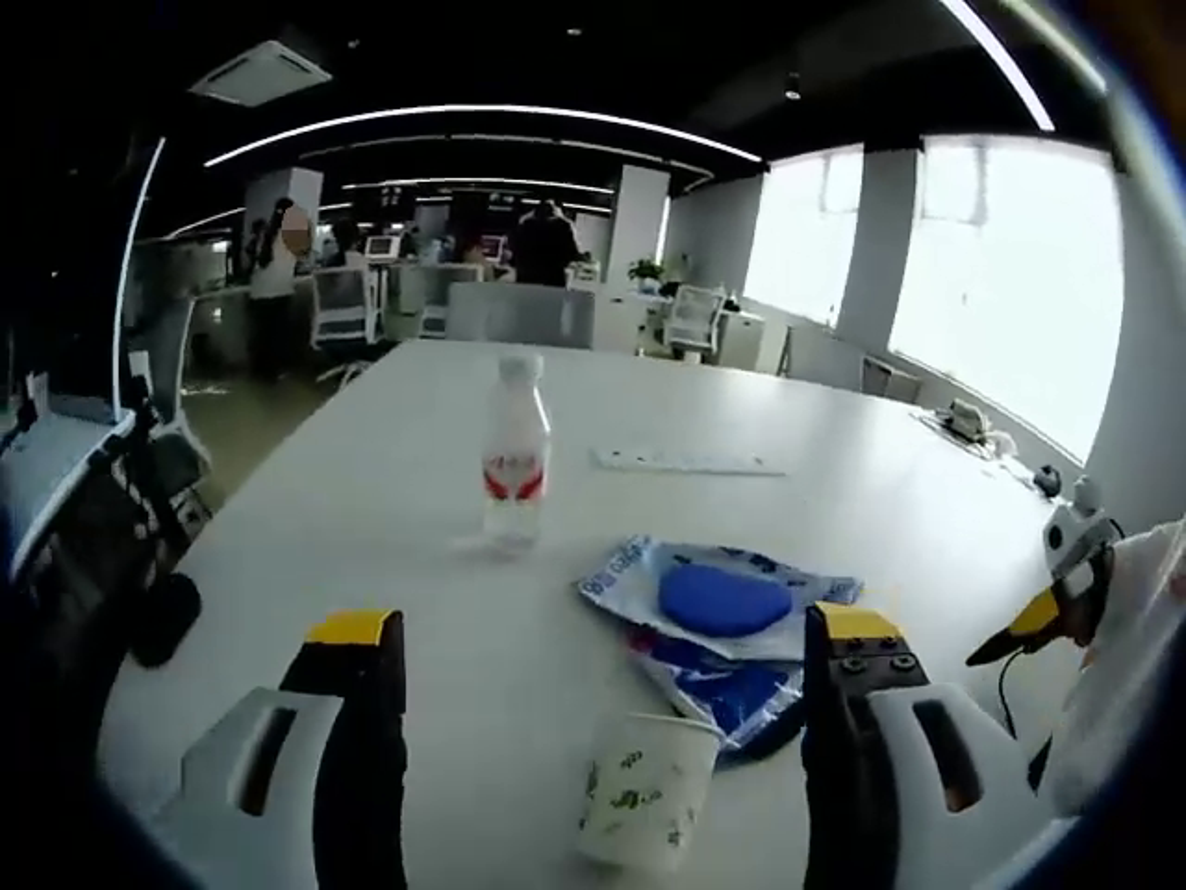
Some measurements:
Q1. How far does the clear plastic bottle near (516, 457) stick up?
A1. 16.8 centimetres

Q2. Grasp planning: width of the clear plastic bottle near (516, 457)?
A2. 4.9 centimetres

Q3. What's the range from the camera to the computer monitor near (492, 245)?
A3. 289.5 centimetres

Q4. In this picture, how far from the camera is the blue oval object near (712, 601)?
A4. 26.4 centimetres

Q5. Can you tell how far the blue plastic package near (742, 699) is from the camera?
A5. 20.0 centimetres

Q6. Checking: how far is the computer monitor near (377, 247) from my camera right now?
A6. 272.7 centimetres

